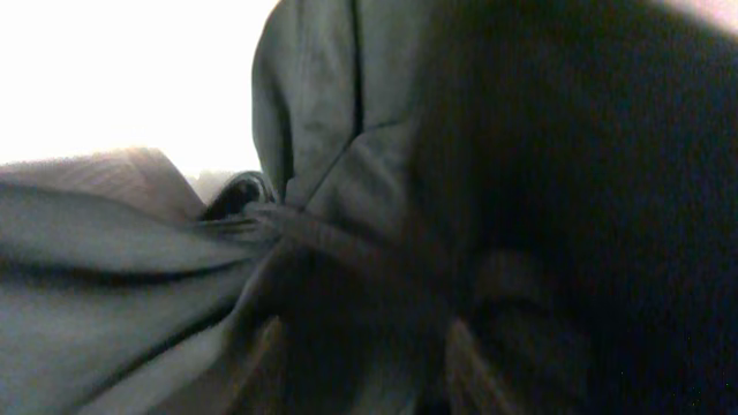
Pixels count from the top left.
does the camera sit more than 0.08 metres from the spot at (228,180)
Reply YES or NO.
YES
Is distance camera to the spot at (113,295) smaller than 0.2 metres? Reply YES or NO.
YES
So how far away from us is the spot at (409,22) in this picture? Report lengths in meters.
approximately 0.134 metres
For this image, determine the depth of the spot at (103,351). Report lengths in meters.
approximately 0.125 metres
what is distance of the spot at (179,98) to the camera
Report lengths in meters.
approximately 0.125 metres
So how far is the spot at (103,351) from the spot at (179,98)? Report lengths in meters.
approximately 0.089 metres
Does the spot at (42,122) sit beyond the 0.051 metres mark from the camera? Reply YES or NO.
YES
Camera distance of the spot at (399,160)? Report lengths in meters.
approximately 0.136 metres
